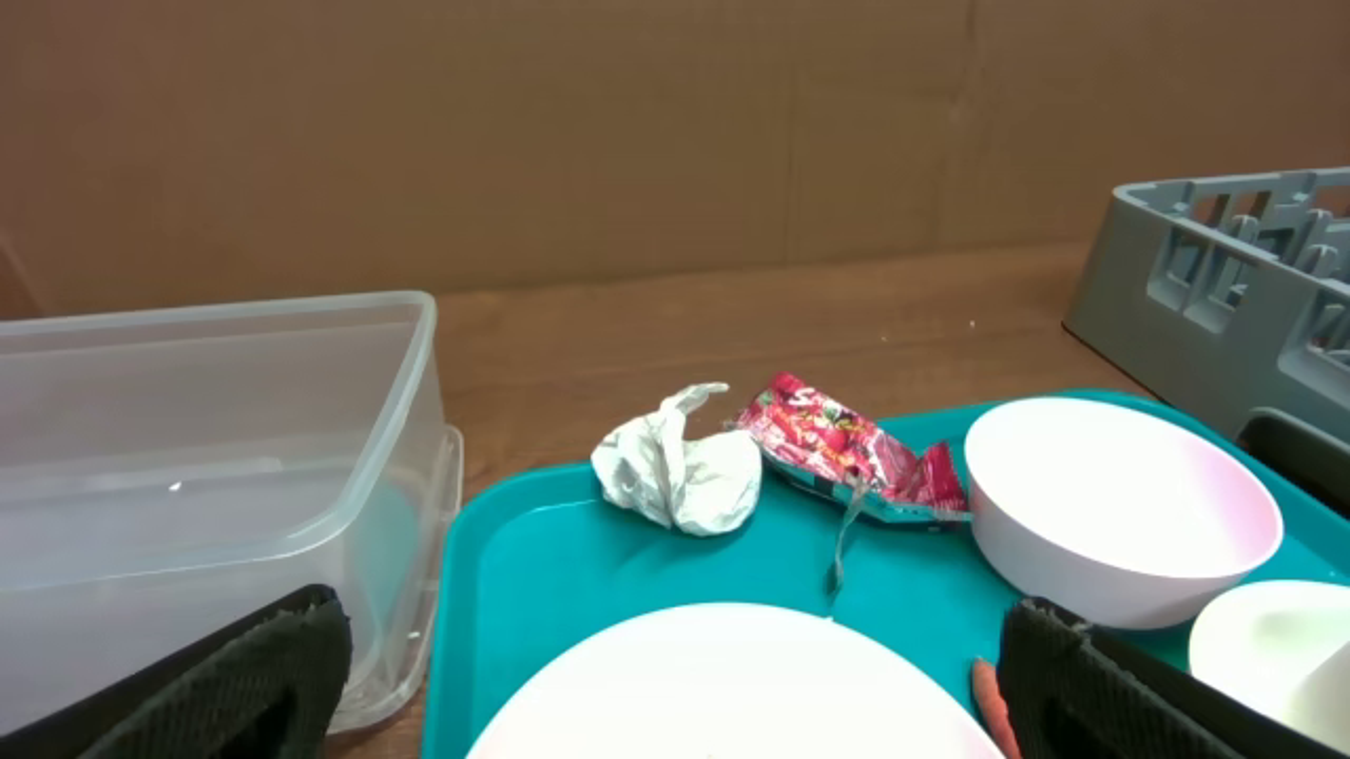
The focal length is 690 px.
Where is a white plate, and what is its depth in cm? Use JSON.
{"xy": [709, 682], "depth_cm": 26.2}
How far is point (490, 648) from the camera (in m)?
0.288
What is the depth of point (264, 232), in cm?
56.4
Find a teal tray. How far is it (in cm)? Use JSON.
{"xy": [560, 566], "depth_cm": 32.6}
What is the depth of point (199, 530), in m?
0.352
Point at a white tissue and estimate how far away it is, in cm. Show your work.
Pixel: (686, 483)
Edges: (616, 504), (750, 439)
Apparent size = √((750 − 616)² + (504 − 439)²) = 149 px
Actual size ≈ 7.5 cm
Distance = focal length × actual size ÷ apparent size = 690 × 7.5 ÷ 149 = 34.7 cm
